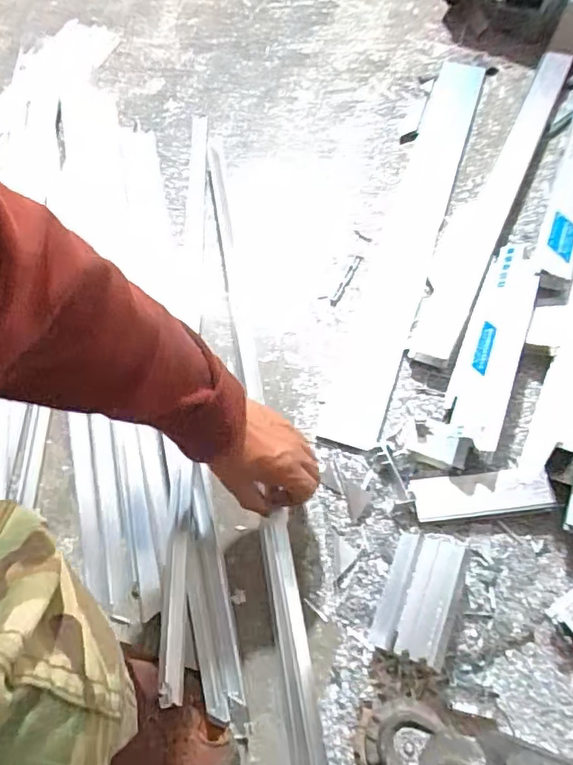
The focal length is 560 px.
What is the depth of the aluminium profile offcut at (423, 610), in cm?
52.5
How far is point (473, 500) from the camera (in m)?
0.573
